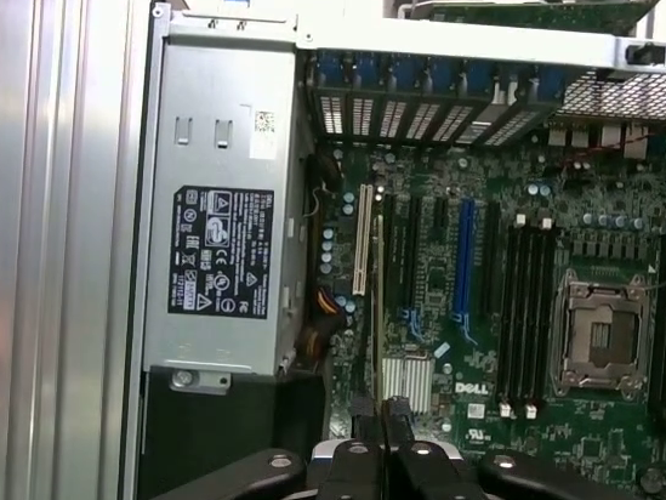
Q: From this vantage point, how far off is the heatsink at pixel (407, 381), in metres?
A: 0.373 metres
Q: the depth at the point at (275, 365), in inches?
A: 9.7 inches
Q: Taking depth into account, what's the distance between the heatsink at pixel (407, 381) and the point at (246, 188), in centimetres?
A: 21.4 centimetres
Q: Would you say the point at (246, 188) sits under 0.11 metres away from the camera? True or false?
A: false
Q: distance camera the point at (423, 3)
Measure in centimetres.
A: 33.0 centimetres
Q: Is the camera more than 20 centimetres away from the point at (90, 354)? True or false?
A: true
